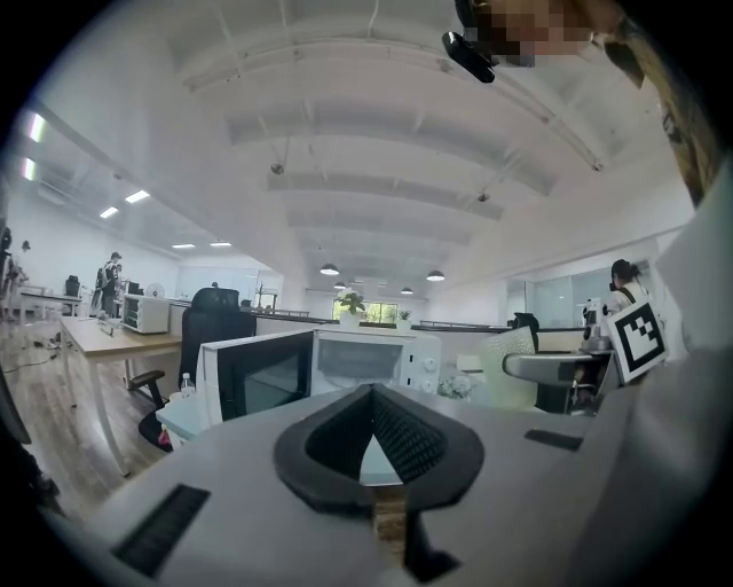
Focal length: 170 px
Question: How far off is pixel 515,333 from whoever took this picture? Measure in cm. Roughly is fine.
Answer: About 17 cm from the camera.

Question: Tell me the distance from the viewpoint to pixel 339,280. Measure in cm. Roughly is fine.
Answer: Depth: 638 cm.

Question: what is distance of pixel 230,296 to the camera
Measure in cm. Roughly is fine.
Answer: 96 cm or so.

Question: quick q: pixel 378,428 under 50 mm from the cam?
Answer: Nope

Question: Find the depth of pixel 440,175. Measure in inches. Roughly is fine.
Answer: About 106 in from the camera.

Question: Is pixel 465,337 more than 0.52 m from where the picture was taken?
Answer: Yep

